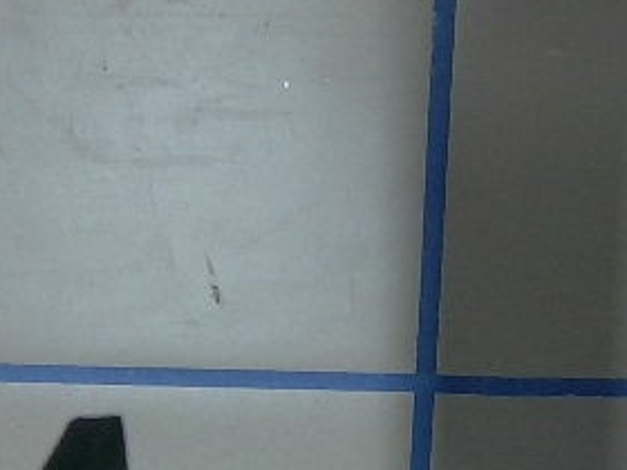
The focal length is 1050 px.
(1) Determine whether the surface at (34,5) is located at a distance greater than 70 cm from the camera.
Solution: no
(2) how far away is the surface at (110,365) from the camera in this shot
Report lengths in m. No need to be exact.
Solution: 0.51
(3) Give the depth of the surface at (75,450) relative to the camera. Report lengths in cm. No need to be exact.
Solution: 13
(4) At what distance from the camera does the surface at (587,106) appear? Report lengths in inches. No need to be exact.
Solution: 18
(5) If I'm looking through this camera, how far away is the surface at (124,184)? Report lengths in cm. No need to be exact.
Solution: 48
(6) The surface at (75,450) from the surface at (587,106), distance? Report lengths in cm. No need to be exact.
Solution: 37
